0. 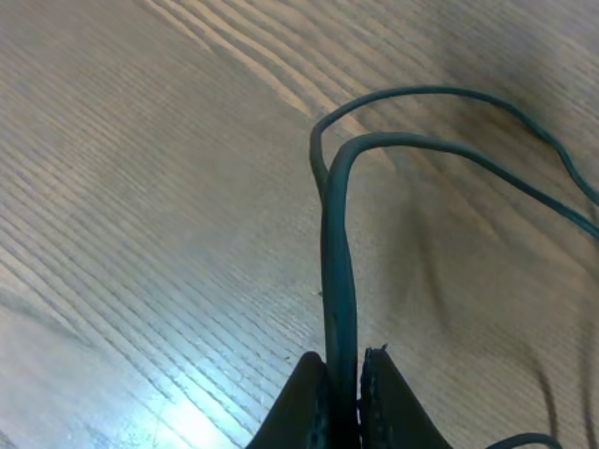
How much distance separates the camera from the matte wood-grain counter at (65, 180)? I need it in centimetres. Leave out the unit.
27.5
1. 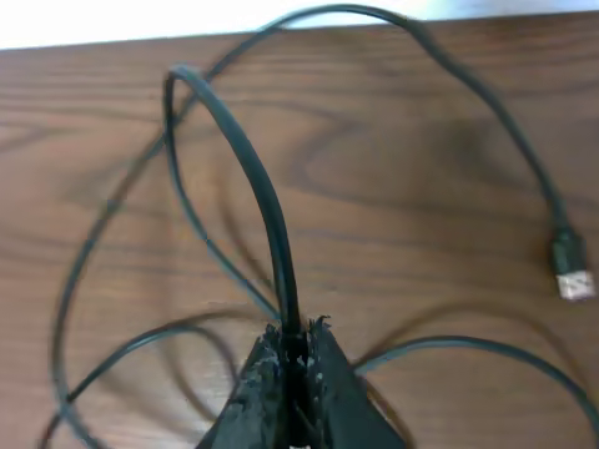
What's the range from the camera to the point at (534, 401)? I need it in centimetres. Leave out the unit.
19.5
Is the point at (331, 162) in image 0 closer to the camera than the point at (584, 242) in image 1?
nope
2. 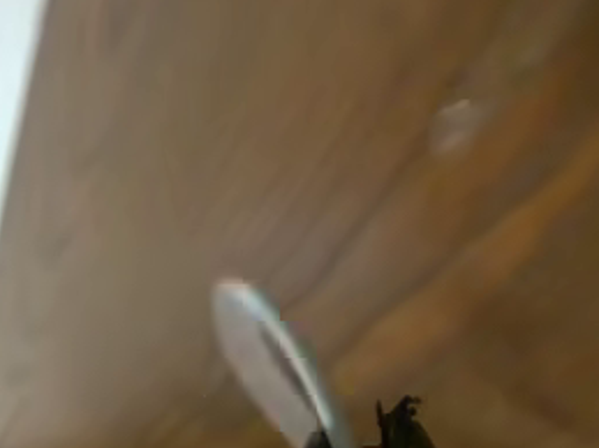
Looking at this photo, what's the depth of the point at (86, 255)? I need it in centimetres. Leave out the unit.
45.8
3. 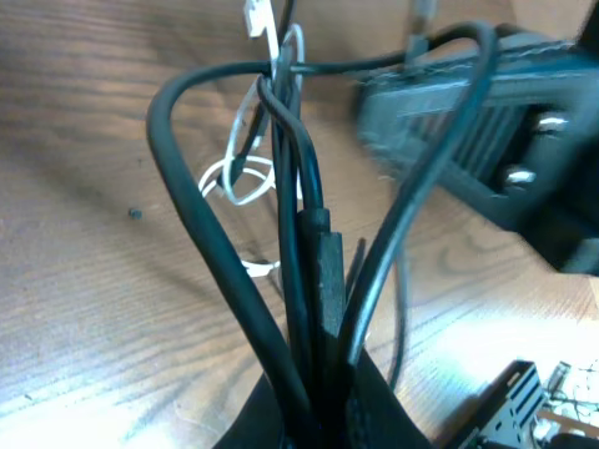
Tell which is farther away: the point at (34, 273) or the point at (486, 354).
point at (486, 354)
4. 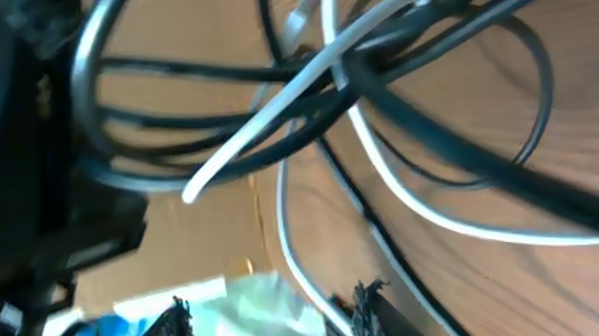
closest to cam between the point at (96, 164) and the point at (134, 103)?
point at (96, 164)
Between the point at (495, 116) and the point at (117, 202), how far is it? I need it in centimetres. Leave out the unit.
24.0
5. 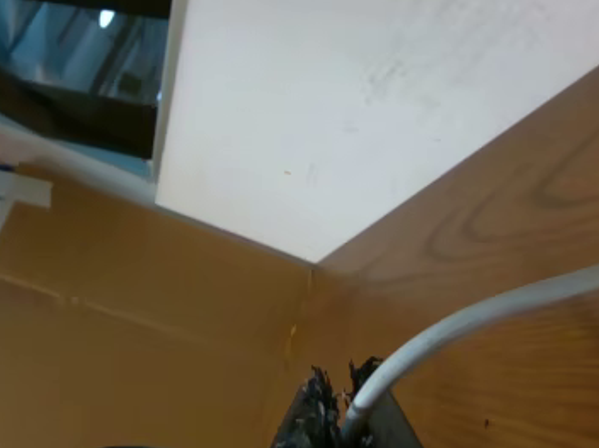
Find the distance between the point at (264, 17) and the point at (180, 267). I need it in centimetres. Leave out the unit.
64.2
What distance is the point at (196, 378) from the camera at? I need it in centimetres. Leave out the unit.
102.5
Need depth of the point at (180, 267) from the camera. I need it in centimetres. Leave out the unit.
107.4
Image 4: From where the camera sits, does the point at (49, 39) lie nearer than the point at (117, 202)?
yep
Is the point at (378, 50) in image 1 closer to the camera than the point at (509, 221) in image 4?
yep
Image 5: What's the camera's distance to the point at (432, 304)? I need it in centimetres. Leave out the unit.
58.5
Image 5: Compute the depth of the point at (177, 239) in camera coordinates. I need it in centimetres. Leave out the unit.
108.8
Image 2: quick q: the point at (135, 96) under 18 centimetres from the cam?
nope
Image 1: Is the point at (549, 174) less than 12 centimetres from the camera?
nope
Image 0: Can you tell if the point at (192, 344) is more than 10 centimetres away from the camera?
yep
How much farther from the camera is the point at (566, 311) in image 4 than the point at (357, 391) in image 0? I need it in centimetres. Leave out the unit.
20.2
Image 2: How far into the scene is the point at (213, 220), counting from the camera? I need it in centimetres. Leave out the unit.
31.5
